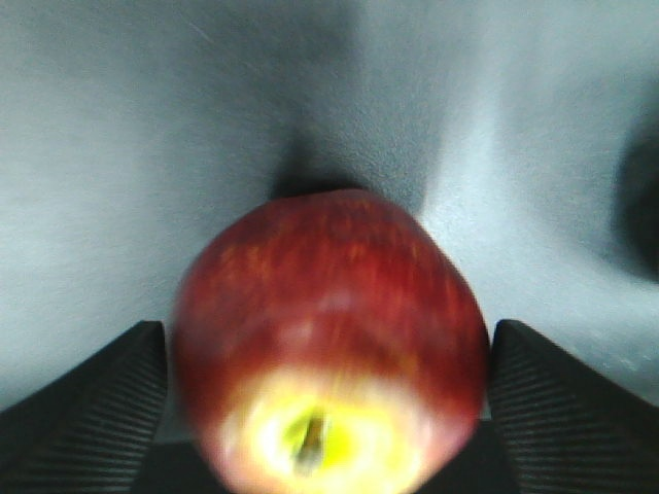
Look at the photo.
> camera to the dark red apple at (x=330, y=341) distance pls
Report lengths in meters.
0.096 meters
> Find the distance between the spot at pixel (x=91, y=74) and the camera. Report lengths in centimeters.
14.2 centimeters
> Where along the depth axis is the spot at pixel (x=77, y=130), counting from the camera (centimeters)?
14.9 centimeters
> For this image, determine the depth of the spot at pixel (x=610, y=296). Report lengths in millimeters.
176 millimeters
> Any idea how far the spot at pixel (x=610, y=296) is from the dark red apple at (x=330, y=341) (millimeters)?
125 millimeters
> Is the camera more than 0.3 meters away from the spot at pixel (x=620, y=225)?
no
